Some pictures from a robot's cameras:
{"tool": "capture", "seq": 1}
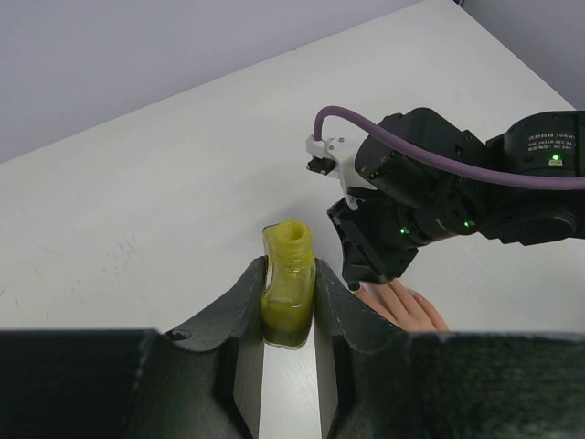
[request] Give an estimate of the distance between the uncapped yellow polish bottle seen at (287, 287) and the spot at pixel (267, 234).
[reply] Roughly 0.025 meters.
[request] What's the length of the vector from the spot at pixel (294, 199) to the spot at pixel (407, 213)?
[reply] 0.265 meters
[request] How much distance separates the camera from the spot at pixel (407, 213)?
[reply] Roughly 0.319 meters.
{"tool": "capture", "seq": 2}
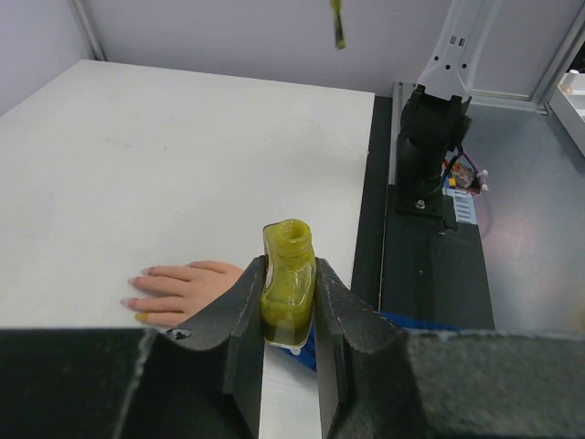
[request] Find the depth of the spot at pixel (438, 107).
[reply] The spot at pixel (438, 107) sits about 0.457 meters away.
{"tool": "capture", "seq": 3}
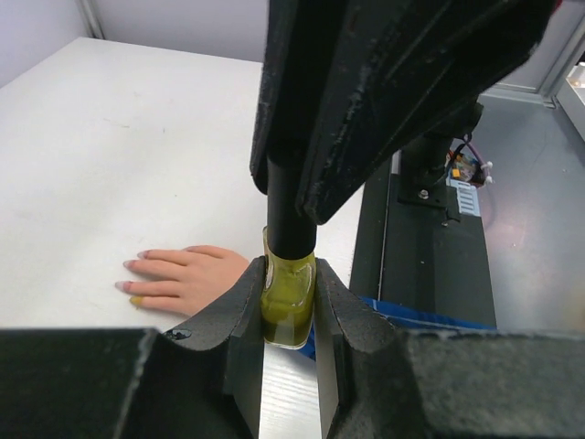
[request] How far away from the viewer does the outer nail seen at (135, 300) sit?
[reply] Depth: 0.394 meters.
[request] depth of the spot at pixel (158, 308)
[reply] Close to 0.385 meters.
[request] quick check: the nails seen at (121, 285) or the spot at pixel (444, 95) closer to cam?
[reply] the spot at pixel (444, 95)
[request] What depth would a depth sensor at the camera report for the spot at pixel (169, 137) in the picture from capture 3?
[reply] The depth is 0.591 meters.
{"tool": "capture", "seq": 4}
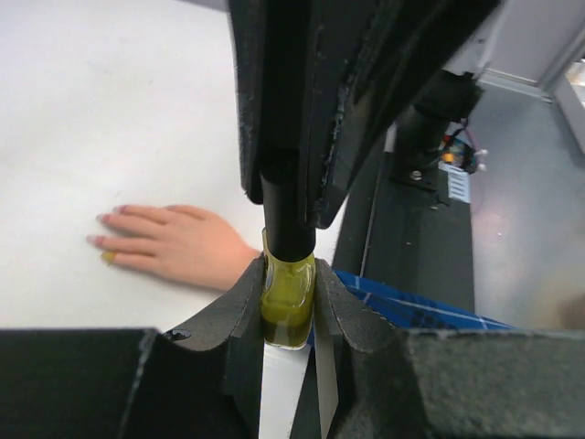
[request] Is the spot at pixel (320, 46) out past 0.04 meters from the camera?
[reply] yes
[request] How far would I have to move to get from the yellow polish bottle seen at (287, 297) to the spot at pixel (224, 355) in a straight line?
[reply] Roughly 0.057 meters in a straight line.
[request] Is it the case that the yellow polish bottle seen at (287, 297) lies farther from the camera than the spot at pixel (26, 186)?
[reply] no
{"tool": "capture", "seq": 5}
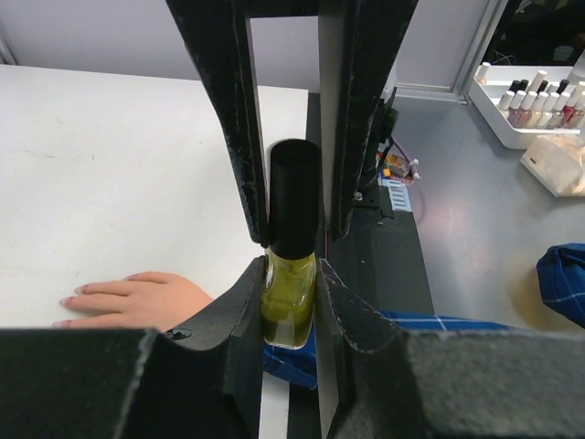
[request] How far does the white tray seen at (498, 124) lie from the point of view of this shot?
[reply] Depth: 0.676 meters.
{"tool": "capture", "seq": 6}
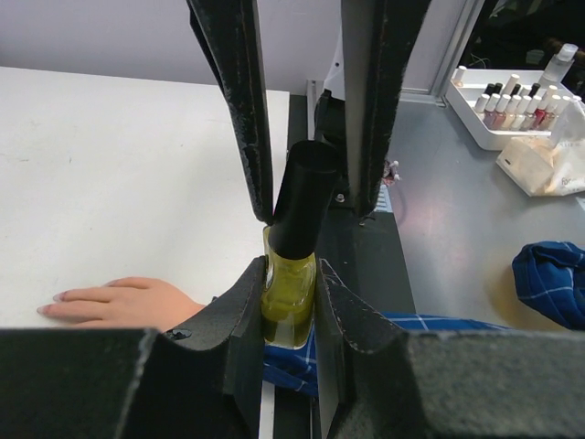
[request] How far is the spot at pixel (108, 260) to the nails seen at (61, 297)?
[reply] My estimate is 0.068 meters.
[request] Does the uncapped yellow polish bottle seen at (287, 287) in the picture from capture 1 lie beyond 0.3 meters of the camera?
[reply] no
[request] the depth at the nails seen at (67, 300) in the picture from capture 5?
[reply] I'd say 0.401 meters.
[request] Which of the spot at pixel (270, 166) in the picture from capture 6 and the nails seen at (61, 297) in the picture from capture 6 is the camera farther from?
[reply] I'd go with the nails seen at (61, 297) in the picture from capture 6.
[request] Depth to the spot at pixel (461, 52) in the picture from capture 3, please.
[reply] About 0.098 meters from the camera.
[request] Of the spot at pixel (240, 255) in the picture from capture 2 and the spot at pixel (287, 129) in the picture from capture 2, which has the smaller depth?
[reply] Should be the spot at pixel (240, 255) in the picture from capture 2.
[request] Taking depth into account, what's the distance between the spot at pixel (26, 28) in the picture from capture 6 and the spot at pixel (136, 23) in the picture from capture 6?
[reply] I get 0.231 meters.
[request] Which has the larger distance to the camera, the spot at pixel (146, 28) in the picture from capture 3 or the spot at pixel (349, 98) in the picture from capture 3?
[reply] the spot at pixel (146, 28) in the picture from capture 3
